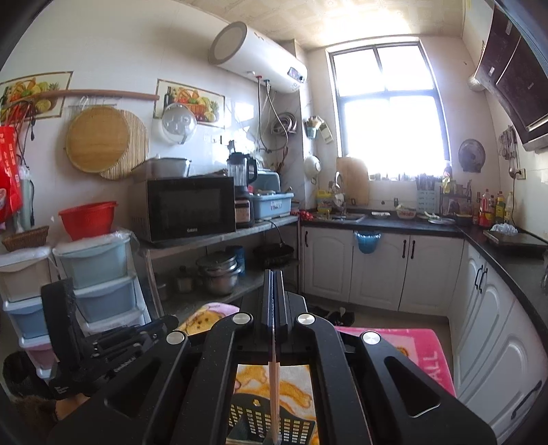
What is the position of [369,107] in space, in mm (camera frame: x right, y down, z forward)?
(1003, -1210, 1747)

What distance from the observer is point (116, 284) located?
0.63 metres

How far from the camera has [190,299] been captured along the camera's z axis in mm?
1048

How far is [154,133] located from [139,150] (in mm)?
155

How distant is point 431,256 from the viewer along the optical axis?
108.6 centimetres

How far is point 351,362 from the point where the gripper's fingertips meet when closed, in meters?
0.07

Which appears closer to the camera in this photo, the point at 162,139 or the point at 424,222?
the point at 162,139

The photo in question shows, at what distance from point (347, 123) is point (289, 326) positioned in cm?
228.8

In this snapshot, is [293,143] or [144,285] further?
[293,143]

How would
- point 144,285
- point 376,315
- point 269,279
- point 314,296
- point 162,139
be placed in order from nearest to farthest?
point 269,279 < point 144,285 < point 162,139 < point 376,315 < point 314,296

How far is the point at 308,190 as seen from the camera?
1.94 metres

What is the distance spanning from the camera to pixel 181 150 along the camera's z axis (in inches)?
46.95

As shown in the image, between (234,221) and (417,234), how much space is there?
113.7cm

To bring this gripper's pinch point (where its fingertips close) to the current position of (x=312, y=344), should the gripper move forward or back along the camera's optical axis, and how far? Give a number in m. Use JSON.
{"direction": "back", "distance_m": 0.062}

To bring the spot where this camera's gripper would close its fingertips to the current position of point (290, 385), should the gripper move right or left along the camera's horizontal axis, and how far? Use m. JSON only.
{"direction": "right", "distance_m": 0.042}

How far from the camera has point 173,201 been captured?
31.26 inches

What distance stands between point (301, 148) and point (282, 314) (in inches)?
75.26

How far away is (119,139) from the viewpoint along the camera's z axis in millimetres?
824

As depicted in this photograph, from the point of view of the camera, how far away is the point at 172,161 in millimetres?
801

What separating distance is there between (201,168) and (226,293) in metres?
0.83

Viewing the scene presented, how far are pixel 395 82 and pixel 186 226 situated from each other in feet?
7.55

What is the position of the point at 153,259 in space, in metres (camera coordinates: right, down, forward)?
(-0.705, 0.206, 1.094)

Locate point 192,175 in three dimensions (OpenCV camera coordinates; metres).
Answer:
(-0.519, -0.330, 1.286)

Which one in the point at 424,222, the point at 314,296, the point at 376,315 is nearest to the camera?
the point at 424,222

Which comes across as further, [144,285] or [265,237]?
[265,237]

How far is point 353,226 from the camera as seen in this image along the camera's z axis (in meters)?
1.41

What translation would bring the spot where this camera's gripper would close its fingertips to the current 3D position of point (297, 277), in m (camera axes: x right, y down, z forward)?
(0.212, 0.398, 1.581)
